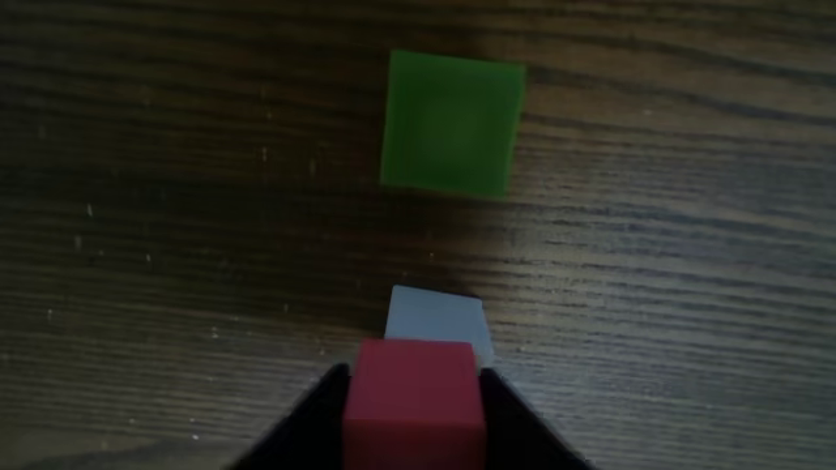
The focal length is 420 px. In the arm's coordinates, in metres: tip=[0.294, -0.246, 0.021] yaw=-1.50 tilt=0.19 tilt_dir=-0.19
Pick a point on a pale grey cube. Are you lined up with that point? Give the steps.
Pale grey cube: pixel (439, 320)
Spot straight below the gripper: (409, 392)
Offset right in the picture ≈ 0.009 m
Offset up in the picture ≈ 0.009 m
Picture right, in the arm's axes = (cos(yaw), sin(yaw)) = (cos(-1.50), sin(-1.50)) = (0.071, -0.997)
Picture up, in the arm's axes = (-sin(yaw), cos(yaw)) = (0.997, 0.071)
Move = offset right · picture right + offset up · picture up = 0.009 · (0.071, -0.997) + 0.009 · (0.997, 0.071) = (0.010, -0.008) m
Goal = tip + move = (0.294, -0.246) + (0.010, -0.008) = (0.304, -0.254) m
Length of the move = √(0.010² + (-0.008)²) = 0.013 m
Lined up (within 0.02 m)? 0.013 < 0.02, so yes
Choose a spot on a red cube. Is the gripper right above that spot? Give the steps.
Red cube: pixel (410, 391)
Spot straight below the gripper: (409, 392)
Offset right in the picture ≈ 0.001 m
Offset up in the picture ≈ 0.011 m
Picture right, in the arm's axes = (cos(yaw), sin(yaw)) = (cos(-1.50), sin(-1.50)) = (0.071, -0.997)
Picture up, in the arm's axes = (-sin(yaw), cos(yaw)) = (0.997, 0.071)
Move = offset right · picture right + offset up · picture up = 0.001 · (0.071, -0.997) + 0.011 · (0.997, 0.071) = (0.011, 0.000) m
Goal = tip + move = (0.294, -0.246) + (0.011, 0.000) = (0.305, -0.246) m
Length of the move = √(0.011² + 0.000²) = 0.011 m
Lined up (within 0.02 m)? 0.011 < 0.02, so yes
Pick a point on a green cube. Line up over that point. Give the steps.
Green cube: pixel (452, 123)
Spot straight below the gripper: (409, 392)
Offset right in the picture ≈ 0.009 m
Offset up in the picture ≈ 0.059 m
Picture right, in the arm's axes = (cos(yaw), sin(yaw)) = (cos(-1.50), sin(-1.50)) = (0.071, -0.997)
Picture up, in the arm's axes = (-sin(yaw), cos(yaw)) = (0.997, 0.071)
Move = offset right · picture right + offset up · picture up = 0.009 · (0.071, -0.997) + 0.059 · (0.997, 0.071) = (0.059, -0.005) m
Goal = tip + move = (0.294, -0.246) + (0.059, -0.005) = (0.353, -0.251) m
Length of the move = √(0.059² + (-0.005)²) = 0.059 m
Lined up before moving (within 0.02 m)? 0.059 ≥ 0.02, so no
